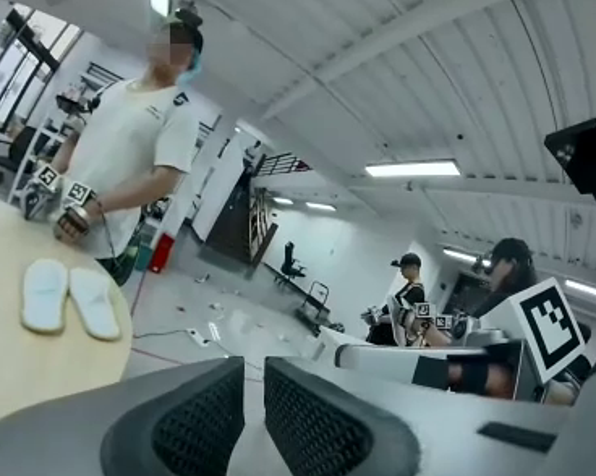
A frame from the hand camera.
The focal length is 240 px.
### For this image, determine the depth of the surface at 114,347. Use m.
0.36 m.

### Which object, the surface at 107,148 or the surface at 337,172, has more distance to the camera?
The surface at 337,172.

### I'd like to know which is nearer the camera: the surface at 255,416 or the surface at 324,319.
The surface at 255,416.

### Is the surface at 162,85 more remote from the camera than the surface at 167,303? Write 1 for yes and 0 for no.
0

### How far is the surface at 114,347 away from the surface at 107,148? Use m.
0.68 m.

